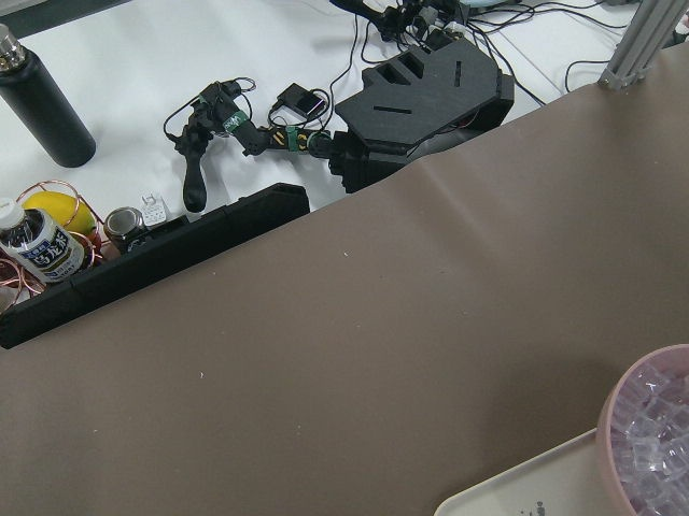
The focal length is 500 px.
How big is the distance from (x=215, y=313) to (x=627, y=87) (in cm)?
67.4

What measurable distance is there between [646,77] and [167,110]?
77.1cm

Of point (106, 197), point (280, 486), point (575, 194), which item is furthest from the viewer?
point (106, 197)

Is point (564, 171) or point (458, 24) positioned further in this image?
point (458, 24)

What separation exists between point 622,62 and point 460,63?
22.8cm

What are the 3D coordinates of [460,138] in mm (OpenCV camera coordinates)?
(177, -190, 771)

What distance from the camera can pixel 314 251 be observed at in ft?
2.04

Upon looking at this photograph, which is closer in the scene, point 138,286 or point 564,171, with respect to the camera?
point 138,286

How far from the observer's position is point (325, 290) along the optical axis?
594mm

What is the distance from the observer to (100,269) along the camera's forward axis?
562 millimetres

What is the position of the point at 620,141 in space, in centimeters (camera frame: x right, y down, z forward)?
(38.3, -16.7, 69.6)

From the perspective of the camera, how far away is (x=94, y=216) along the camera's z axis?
68.8cm

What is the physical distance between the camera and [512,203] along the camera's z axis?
65.0 cm

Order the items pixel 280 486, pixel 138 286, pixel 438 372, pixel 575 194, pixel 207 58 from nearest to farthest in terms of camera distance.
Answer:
1. pixel 280 486
2. pixel 438 372
3. pixel 138 286
4. pixel 575 194
5. pixel 207 58

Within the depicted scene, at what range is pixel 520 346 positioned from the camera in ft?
1.84

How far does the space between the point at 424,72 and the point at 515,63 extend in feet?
0.97

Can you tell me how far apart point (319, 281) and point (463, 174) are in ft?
0.81

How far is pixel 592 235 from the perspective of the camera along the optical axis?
626 mm

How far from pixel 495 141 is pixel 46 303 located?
598 millimetres

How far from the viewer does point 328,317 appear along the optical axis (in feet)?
1.90

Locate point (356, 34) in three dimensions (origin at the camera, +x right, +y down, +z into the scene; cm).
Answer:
(2.3, -43.2, 95.6)

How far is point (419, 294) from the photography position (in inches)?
23.31

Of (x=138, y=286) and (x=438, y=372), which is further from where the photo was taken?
(x=138, y=286)
